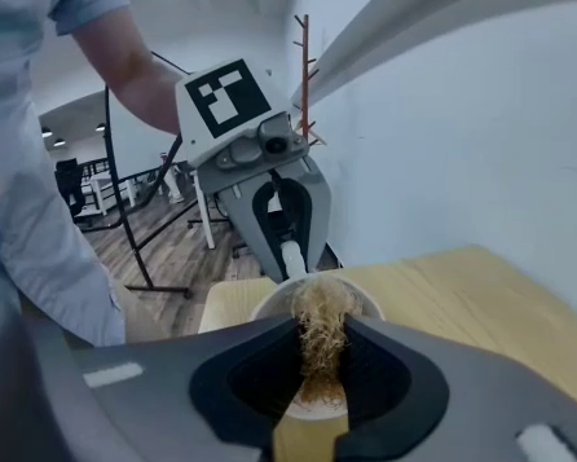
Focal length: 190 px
- what is distance of the scrubber @ (x=322, y=326) to the camera
- 9.2 cm
- I'd like to know the distance between the scrubber @ (x=322, y=326) and the point at (x=448, y=220).
- 57.2 cm
- Could you estimate how far the point at (x=282, y=199) is from the camera?
- 20.7 cm
- How far away from the viewer does the point at (x=290, y=52) sit?
- 178.7 cm
- does the point at (x=448, y=220) exceed 20 cm in distance from the camera
(yes/no)
- Yes
